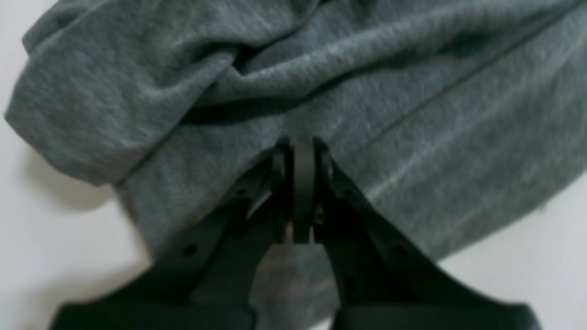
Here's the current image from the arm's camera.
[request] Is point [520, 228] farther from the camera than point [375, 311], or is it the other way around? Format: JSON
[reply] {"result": "point [520, 228]"}
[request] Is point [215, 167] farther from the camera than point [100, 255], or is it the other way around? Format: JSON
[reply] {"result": "point [100, 255]"}
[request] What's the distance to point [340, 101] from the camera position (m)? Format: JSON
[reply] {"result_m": 0.106}
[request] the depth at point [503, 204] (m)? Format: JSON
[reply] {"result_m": 0.111}
